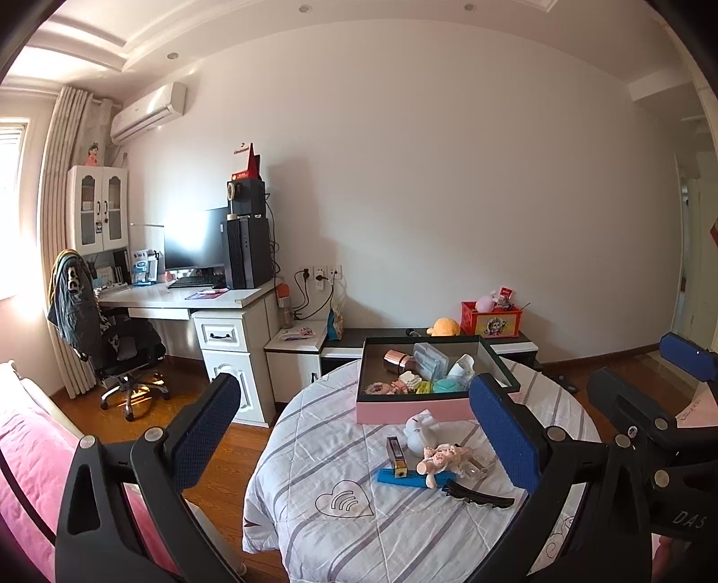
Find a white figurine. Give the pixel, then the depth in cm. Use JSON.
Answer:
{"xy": [420, 431], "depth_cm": 33.4}

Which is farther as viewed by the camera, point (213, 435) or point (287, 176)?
point (287, 176)

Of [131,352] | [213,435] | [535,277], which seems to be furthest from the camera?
[535,277]

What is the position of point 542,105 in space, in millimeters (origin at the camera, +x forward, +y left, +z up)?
(1227, -1324, 1325)

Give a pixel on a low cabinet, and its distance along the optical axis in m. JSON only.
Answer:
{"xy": [516, 345], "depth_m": 1.282}

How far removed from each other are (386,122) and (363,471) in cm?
167.6

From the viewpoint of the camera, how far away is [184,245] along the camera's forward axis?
1.512m

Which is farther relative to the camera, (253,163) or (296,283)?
(296,283)

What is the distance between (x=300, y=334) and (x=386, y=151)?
1140 millimetres

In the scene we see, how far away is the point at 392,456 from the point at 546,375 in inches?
74.38

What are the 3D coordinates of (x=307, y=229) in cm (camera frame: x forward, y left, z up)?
(157.9, 26.8, 38.7)

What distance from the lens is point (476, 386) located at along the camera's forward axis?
10.0 centimetres

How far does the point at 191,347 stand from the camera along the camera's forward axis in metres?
1.918

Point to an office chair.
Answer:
(117, 350)

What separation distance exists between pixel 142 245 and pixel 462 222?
2.365 m

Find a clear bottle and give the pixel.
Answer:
(478, 467)

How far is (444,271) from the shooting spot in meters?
1.557

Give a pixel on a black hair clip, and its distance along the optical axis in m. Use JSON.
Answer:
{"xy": [478, 496], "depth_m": 0.233}

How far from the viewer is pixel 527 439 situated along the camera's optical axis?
0.199ft

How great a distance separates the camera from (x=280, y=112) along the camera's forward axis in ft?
4.705

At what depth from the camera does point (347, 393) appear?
0.499 m

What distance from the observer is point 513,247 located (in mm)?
1482

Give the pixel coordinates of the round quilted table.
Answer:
[359, 538]
